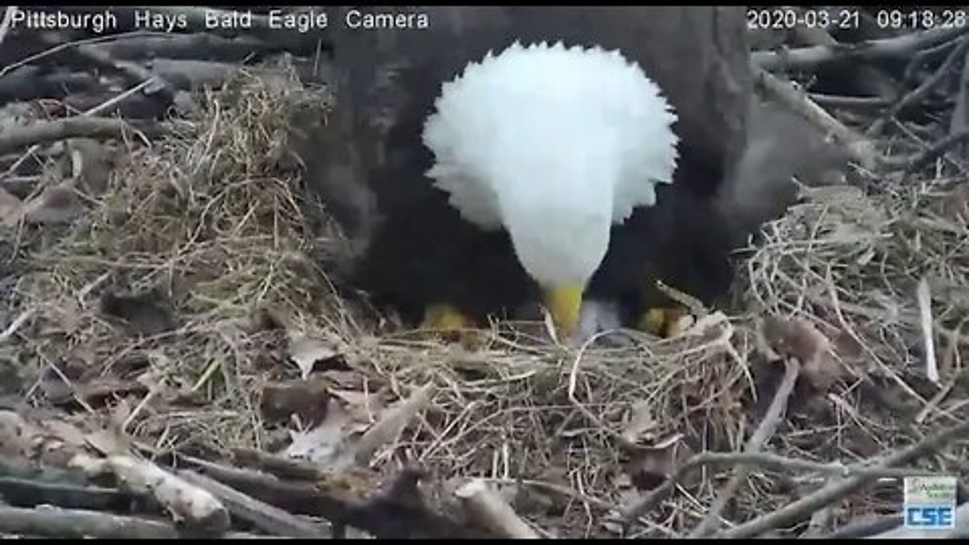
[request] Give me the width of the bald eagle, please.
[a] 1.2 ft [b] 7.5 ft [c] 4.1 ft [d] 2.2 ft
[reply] a
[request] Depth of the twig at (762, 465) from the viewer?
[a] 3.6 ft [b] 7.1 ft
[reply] b
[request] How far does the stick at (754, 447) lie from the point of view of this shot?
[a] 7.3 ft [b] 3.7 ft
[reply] a
